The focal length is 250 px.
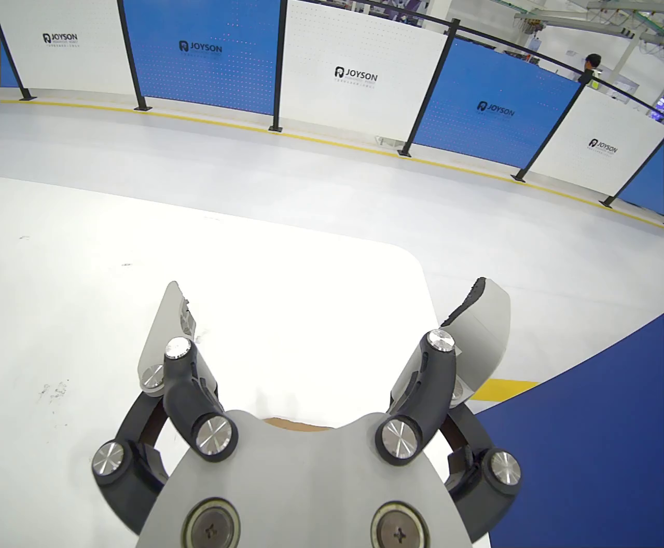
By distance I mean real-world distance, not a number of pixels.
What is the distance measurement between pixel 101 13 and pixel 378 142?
2.683 meters

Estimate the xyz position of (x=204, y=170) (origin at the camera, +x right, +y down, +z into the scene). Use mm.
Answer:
(-836, -662, 1829)

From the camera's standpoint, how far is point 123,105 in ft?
7.833

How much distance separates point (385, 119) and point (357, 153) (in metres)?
0.430

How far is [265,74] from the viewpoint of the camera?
7.308ft

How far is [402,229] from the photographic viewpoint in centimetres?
175.9

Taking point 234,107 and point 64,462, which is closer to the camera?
point 64,462

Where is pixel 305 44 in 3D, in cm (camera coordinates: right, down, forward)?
(-10.3, -182.2, 204.5)

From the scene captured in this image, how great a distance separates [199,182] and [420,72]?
2126 millimetres

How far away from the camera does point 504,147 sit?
2.625 m

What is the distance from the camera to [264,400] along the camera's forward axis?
0.243m

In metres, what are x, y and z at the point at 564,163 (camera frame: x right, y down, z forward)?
(2.926, -1.161, 2.731)

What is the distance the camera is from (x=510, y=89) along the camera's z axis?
7.267ft

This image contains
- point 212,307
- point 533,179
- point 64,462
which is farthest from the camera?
point 533,179

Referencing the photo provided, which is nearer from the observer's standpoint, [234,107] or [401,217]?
[401,217]

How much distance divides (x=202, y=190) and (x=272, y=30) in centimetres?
152.5

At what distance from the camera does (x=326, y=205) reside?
70.45 inches

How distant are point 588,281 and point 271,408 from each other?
2.518 m

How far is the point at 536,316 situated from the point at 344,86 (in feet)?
7.730

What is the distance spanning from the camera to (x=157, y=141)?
2019 millimetres

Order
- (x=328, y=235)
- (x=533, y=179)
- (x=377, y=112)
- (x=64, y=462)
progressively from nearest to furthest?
(x=64, y=462), (x=328, y=235), (x=377, y=112), (x=533, y=179)

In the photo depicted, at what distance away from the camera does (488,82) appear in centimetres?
218.7
